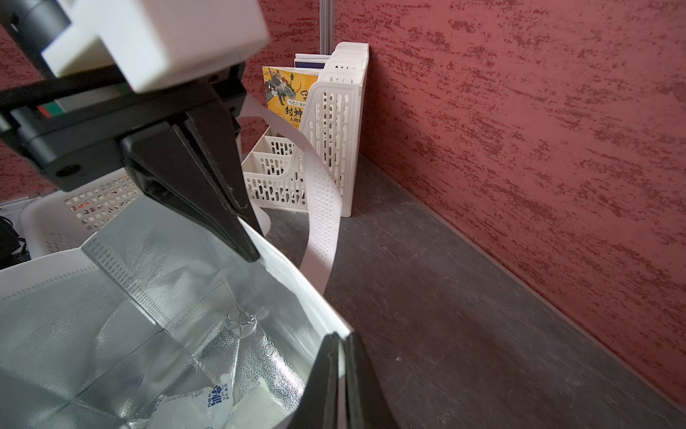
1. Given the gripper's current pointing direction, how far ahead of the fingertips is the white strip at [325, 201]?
6.4 centimetres
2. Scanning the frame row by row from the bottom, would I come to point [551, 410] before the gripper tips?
yes
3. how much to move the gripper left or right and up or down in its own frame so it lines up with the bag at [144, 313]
19.7 centimetres to the left / 10.7 centimetres down
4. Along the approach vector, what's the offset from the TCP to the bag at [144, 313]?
10.8 centimetres
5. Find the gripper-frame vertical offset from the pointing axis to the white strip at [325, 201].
3.0 centimetres up
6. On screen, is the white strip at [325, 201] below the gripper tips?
no
